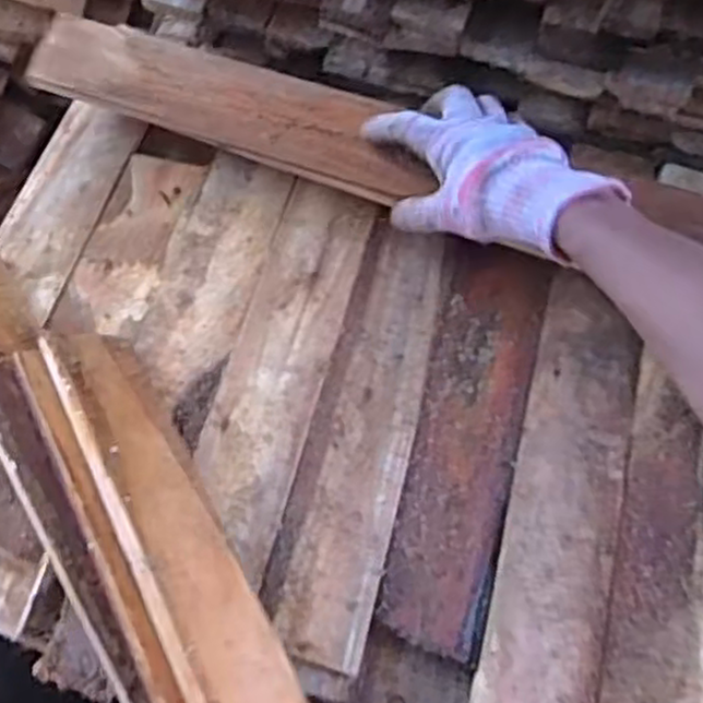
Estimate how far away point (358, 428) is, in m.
0.569
